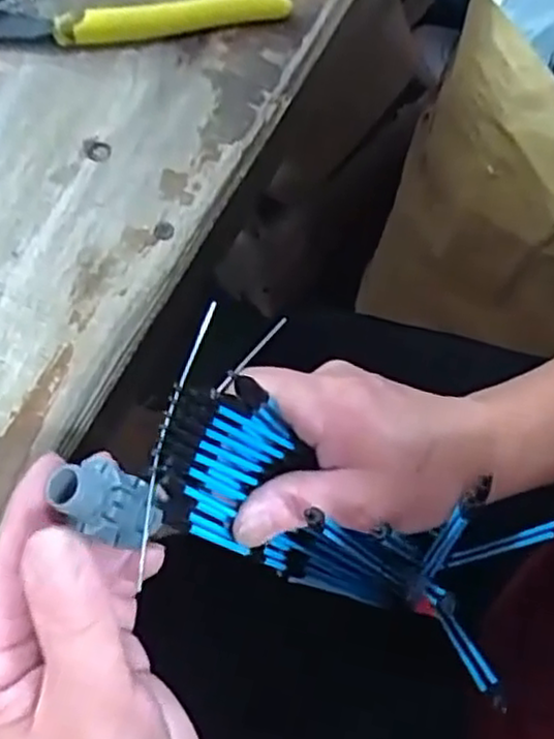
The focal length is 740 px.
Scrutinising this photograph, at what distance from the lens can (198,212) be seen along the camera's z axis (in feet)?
1.066

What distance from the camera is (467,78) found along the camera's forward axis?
0.441 meters

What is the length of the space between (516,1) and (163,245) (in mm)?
449

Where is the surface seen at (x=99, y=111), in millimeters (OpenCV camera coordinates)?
(-80, -114, 345)

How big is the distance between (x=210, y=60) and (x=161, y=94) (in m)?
0.027

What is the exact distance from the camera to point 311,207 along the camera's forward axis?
0.921m

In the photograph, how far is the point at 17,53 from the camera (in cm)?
35.8

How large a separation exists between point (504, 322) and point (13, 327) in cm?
42.7

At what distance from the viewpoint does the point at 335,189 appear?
930mm

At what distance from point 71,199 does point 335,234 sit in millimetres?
649

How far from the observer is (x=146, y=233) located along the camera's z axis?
32.2 cm

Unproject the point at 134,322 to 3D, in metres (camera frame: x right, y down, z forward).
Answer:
(-0.059, -0.018, 0.311)

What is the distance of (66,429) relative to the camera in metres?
0.297

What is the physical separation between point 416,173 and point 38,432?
0.436m

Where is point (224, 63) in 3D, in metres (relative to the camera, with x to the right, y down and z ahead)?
(-0.024, -0.136, 0.350)

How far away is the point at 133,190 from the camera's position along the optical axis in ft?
1.082

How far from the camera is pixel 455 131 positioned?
0.485 meters
